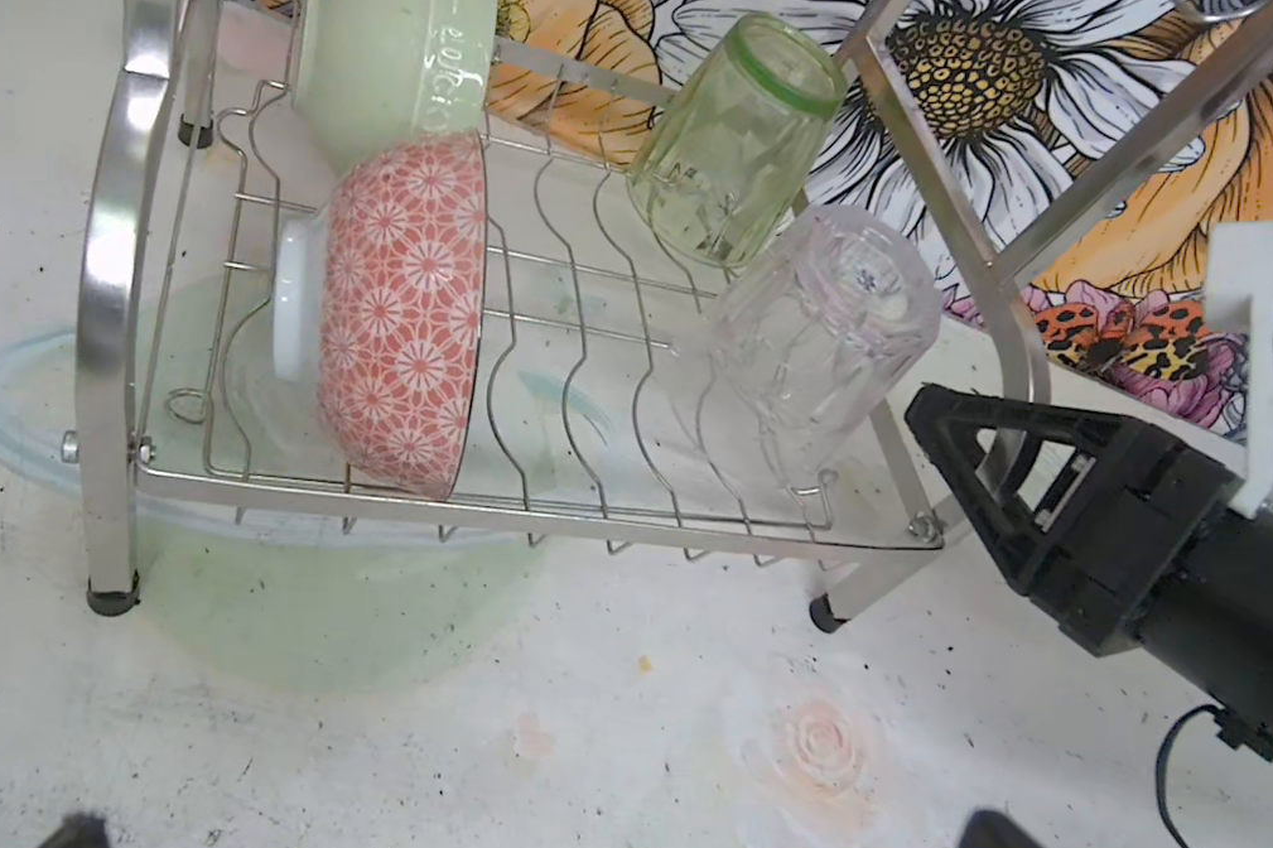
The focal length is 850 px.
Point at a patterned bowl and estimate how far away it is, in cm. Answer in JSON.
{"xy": [409, 314], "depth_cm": 23.3}
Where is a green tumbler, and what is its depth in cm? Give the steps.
Position in the image: (737, 138)
Endpoints: (672, 102), (802, 184)
Size in pixels = sqrt((802 - 672)^2 + (184 - 102)^2) = 154 px
Actual size ≈ 7.2 cm
Distance from the camera = focal length * actual size / size in pixels = 850 * 7.2 / 154 = 39.7 cm
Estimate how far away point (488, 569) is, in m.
0.353
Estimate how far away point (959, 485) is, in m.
0.315
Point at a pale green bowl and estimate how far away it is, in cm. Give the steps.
Position in the image: (396, 37)
Endpoints: (299, 41), (495, 48)
Size in pixels = sqrt((495 - 299)^2 + (48 - 41)^2) = 196 px
Actual size ≈ 6.4 cm
Distance from the camera = focal length * actual size / size in pixels = 850 * 6.4 / 196 = 27.8 cm
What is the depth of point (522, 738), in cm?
31.9
